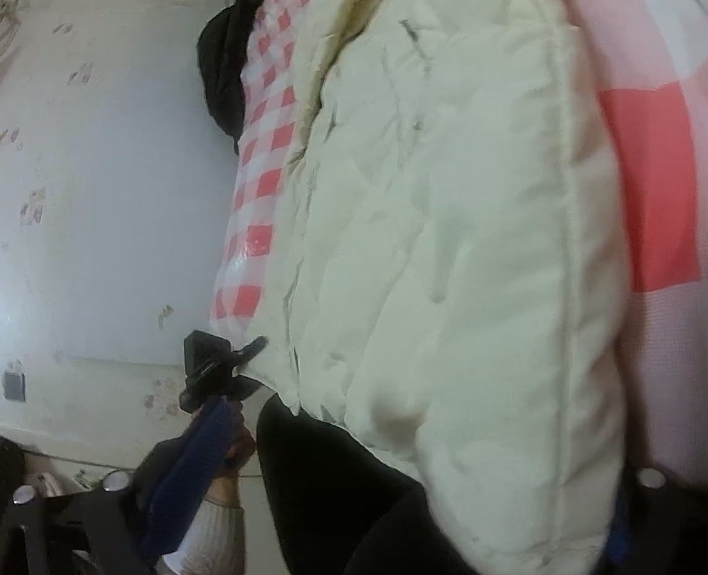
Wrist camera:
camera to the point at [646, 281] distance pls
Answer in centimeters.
7.3 cm.
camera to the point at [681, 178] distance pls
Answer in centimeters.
6.3 cm.
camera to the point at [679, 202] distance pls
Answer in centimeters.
6.4 cm.
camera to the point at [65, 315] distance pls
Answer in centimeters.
87.6 cm.
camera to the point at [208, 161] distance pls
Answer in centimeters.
106.0 cm.
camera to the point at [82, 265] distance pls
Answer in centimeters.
91.2 cm.
